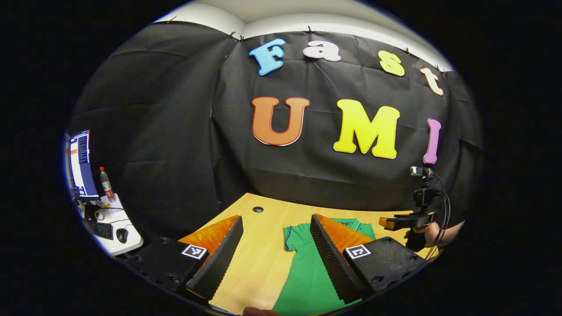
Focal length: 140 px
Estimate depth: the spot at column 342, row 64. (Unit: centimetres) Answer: 56.7 centimetres.
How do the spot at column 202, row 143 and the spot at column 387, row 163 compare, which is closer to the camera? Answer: The spot at column 387, row 163.
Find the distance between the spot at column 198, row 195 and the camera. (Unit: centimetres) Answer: 69.9 centimetres.
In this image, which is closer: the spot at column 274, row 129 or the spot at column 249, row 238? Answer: The spot at column 249, row 238.
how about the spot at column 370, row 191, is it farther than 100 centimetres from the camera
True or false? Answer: False.
